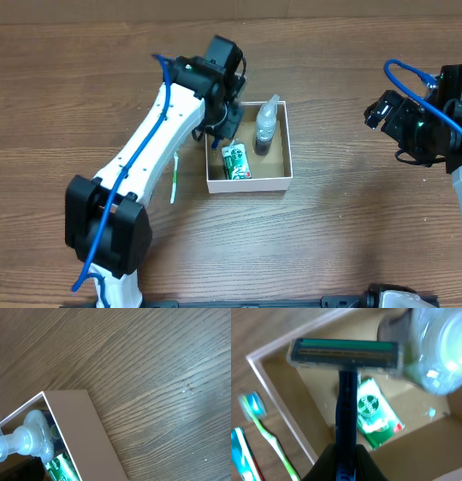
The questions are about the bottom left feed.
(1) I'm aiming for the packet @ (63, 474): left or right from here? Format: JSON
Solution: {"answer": "left"}
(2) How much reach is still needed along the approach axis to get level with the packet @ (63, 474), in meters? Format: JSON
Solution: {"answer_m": 0.215}
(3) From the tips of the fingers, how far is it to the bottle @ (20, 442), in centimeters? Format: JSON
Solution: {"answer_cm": 24.0}
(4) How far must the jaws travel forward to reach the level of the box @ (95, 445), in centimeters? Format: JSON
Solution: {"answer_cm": 19.2}
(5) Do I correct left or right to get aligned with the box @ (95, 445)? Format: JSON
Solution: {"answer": "left"}
